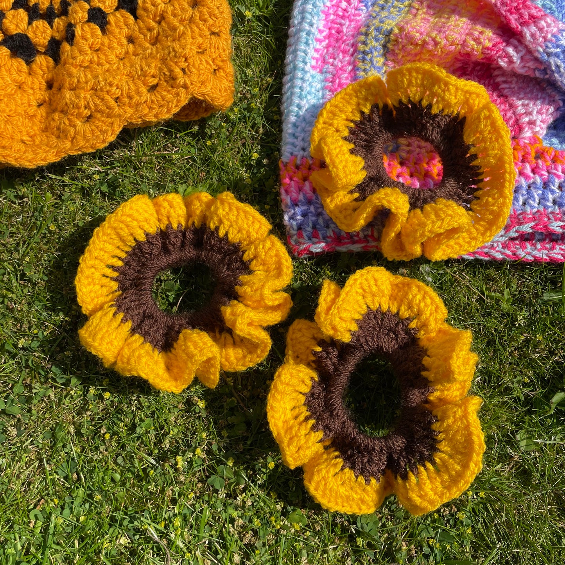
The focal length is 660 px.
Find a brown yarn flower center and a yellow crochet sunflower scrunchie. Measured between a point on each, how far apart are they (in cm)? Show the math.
Brown yarn flower center: at (413, 398), depth ≈ 35.6 cm
Yellow crochet sunflower scrunchie: at (425, 397), depth ≈ 35.6 cm
Difference in the image plane ≈ 0.6 cm
Depth difference = 35.6 − 35.6 = 0.0 cm
Distance = √(difference in the image plane² + depth difference²) = √(0.6² + 0.0²) = 0.6 cm
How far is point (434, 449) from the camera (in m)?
0.350
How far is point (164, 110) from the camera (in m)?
0.359
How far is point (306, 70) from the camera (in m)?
0.378
